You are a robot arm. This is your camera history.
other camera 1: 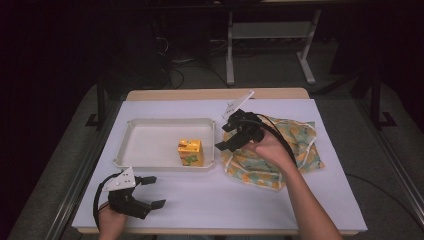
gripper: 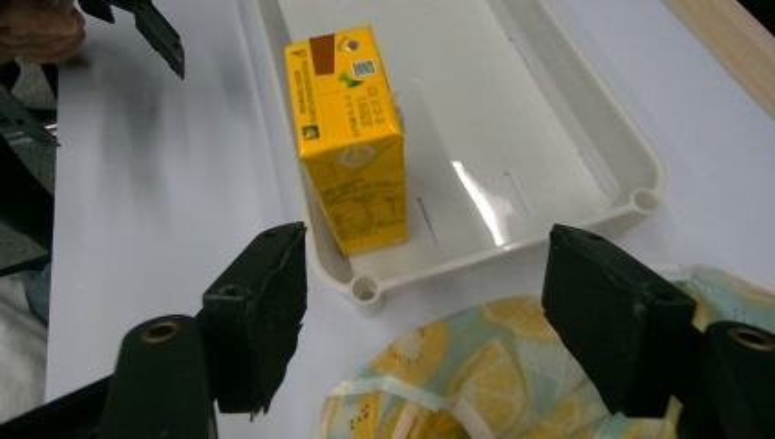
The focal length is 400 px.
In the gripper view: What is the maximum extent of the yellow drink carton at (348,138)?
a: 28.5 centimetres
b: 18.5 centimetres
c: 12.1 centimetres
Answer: c
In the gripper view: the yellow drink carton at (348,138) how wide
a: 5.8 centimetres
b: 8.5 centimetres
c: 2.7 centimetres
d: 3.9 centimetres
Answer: d
